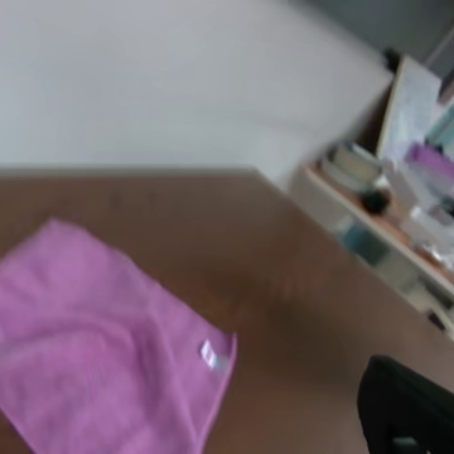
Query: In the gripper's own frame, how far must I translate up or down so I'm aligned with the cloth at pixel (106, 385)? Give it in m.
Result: down: 0.234 meters
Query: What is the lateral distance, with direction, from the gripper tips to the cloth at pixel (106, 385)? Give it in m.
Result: left: 0.060 meters
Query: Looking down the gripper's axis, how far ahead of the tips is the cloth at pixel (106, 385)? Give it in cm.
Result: 21.3 centimeters
